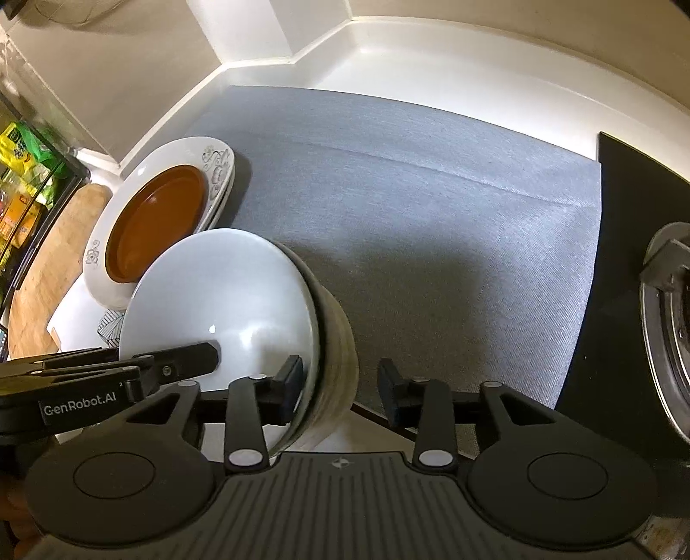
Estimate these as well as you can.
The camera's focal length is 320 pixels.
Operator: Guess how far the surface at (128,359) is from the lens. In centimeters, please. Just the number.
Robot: 12.8
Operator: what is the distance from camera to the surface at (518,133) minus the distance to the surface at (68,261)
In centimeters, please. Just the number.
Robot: -9.1
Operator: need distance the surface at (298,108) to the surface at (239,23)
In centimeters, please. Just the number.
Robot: 15.8
